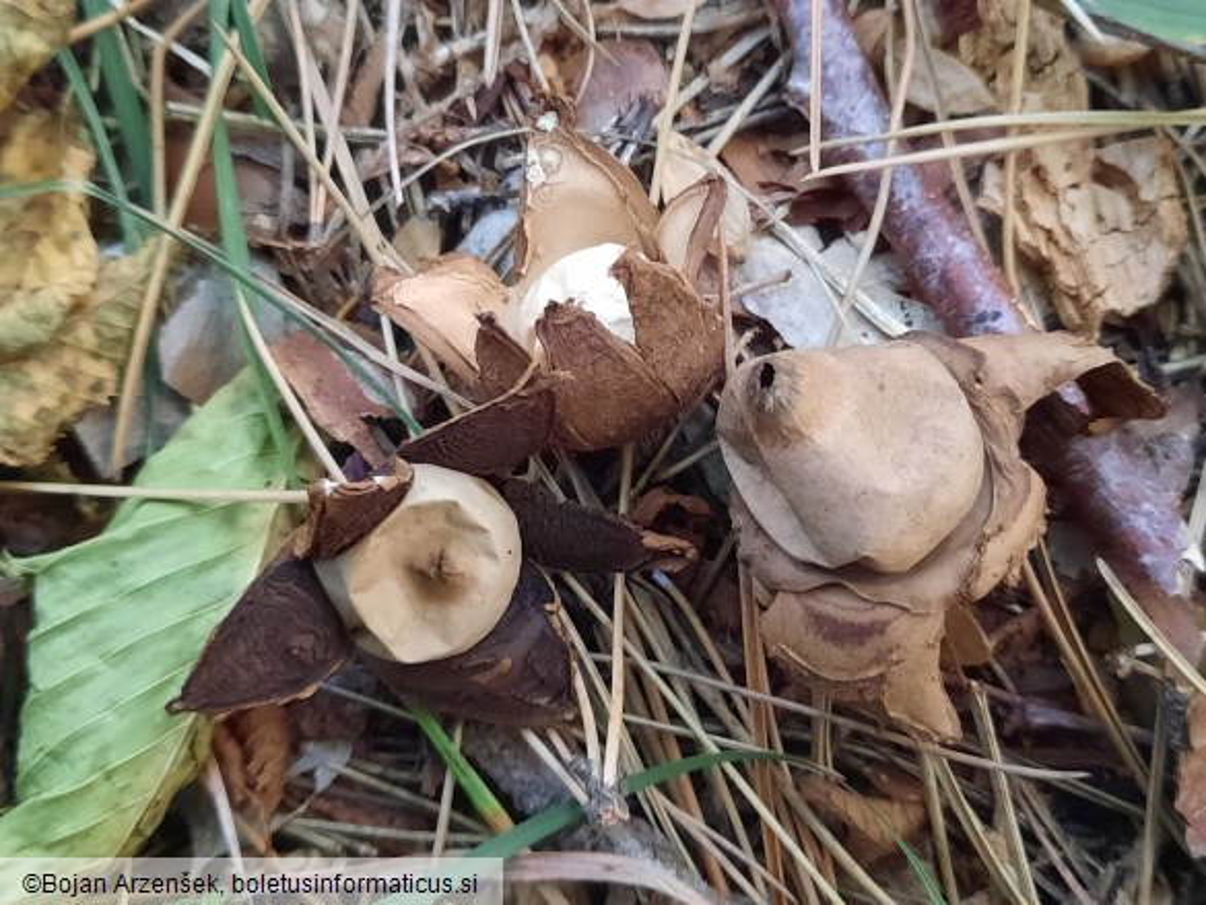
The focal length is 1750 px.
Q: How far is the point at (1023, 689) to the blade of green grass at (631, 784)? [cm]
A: 6.8
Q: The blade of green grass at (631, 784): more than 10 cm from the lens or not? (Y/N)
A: Y
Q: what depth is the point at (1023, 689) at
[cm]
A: 27.9
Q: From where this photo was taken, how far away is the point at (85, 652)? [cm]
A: 25.5
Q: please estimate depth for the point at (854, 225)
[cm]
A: 28.8
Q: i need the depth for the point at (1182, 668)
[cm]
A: 26.2
